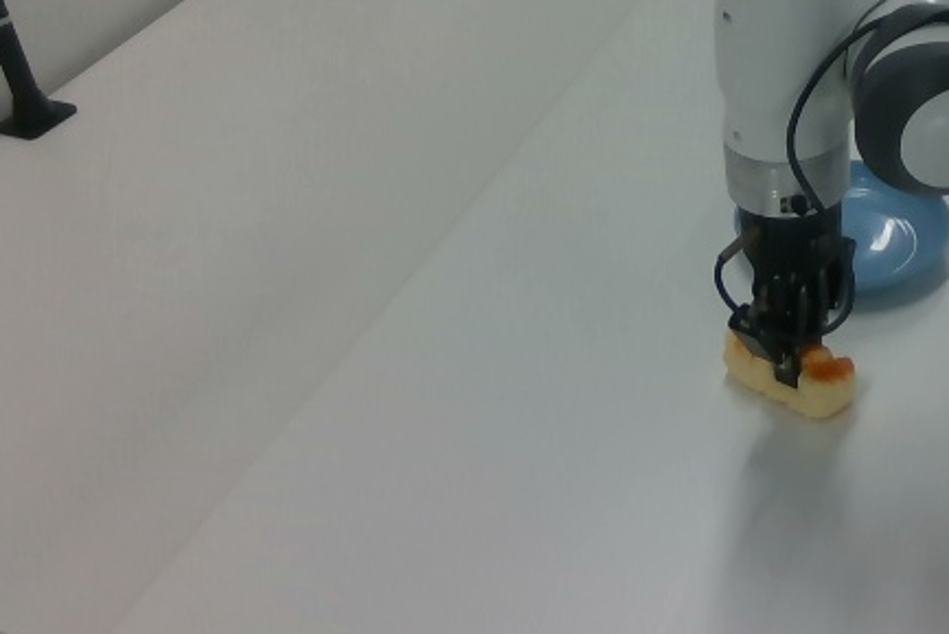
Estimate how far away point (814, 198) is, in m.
0.900
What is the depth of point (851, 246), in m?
1.025
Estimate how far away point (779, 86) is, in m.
0.842
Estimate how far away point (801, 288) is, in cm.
97.0
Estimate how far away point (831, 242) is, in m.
0.943
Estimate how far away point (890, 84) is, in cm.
77.2
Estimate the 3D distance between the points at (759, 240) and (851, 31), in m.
0.166
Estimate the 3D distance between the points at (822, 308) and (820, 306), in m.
0.002
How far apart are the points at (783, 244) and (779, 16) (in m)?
0.180
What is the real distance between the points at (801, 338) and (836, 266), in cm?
6.8
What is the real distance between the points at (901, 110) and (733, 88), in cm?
13.1
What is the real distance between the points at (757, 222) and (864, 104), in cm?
16.6
